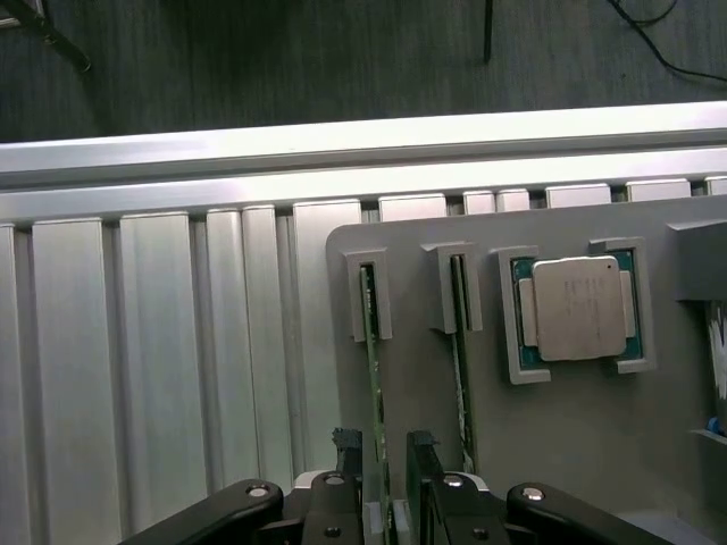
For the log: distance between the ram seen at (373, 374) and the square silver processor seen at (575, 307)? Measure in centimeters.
9.0 cm

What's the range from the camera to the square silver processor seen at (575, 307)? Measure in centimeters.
18.8 cm

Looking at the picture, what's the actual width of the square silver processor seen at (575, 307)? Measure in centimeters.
3.8 cm

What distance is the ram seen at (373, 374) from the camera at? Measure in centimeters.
17.6 cm

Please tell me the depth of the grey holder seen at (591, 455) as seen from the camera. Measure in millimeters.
200 mm

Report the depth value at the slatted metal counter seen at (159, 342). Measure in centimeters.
20.2 cm

